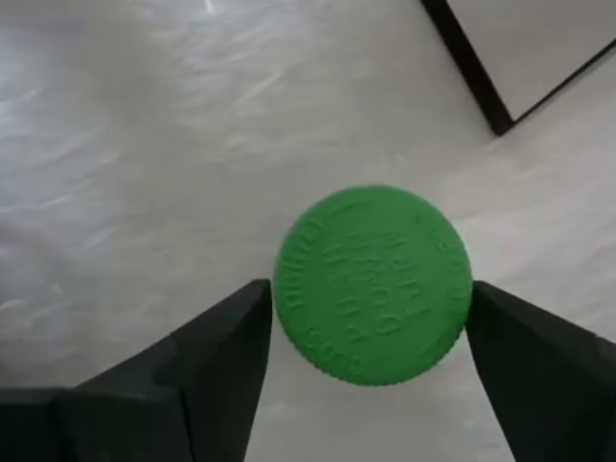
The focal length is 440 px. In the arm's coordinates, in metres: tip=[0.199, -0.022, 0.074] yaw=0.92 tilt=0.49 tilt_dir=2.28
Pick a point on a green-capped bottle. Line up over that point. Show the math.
Green-capped bottle: pixel (375, 301)
Spot straight below the gripper: (370, 298)
Gap right in the image ~ -0.002 m
Gap up in the image ~ 0.000 m
Image right, in the arm's axes = (cos(yaw), sin(yaw)) = (cos(0.92), sin(0.92)) = (0.606, 0.796)
Image up, in the arm's axes = (-sin(yaw), cos(yaw)) = (-0.796, 0.606)
Move = gap right * image right + gap up * image up = -0.002 * (0.606, 0.796) + 0.000 * (-0.796, 0.606) = (-0.001, -0.002) m
Target = tip + move = (0.199, -0.022) + (-0.001, -0.002) = (0.198, -0.024) m
Distance to move = sqrt((-0.001)**2 + (-0.002)**2) = 0.002 m
Lined up before moving (within 0.02 m)? 0.002 < 0.02, so yes
